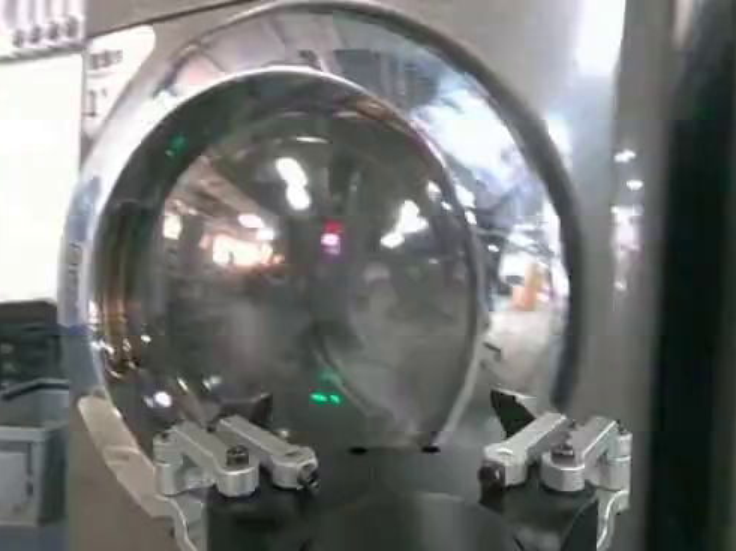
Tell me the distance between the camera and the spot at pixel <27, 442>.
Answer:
That's 103.4 centimeters.
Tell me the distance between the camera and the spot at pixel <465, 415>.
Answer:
That's 43.8 centimeters.
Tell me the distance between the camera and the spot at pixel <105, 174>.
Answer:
That's 53.1 centimeters.
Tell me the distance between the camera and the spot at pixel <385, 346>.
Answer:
That's 50.7 centimeters.
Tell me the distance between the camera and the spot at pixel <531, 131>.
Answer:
That's 42.3 centimeters.
